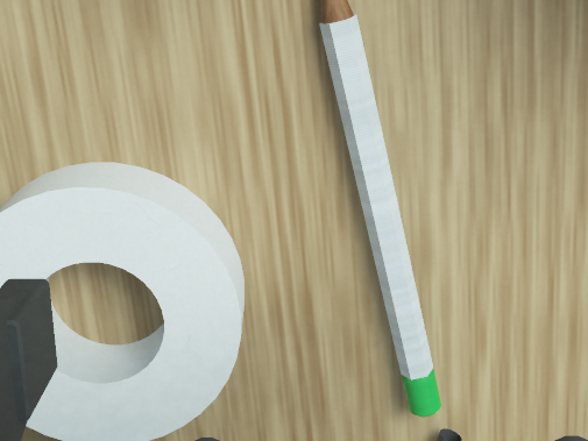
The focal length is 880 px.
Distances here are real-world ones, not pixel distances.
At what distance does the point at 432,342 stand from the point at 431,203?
39 mm

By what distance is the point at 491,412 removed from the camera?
24.0 centimetres

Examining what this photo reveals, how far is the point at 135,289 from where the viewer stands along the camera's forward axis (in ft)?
0.743

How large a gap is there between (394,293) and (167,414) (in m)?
0.063

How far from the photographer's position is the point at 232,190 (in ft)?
0.712

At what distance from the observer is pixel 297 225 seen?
22.0 cm

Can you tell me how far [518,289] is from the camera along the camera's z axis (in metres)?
0.227

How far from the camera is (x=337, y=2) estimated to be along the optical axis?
194mm

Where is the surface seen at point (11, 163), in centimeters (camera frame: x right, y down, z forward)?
(-6.9, -1.4, 21.4)

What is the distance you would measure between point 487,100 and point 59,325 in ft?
0.396

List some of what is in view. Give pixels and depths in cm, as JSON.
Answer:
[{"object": "pencil", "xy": [376, 192], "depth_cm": 20.9}]

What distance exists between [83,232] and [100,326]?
0.128 ft

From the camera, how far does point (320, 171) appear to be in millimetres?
215

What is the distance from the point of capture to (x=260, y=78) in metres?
0.207

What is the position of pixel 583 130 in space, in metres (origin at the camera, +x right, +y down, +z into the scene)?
(0.070, -0.022, 0.212)
